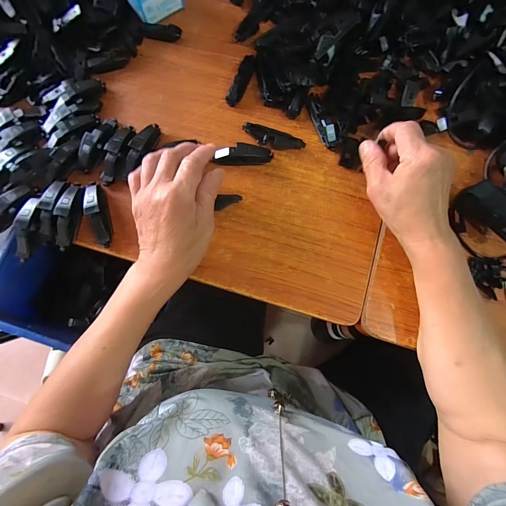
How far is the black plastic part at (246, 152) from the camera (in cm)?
34.7
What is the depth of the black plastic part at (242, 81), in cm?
36.8
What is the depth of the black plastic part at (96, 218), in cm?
32.8
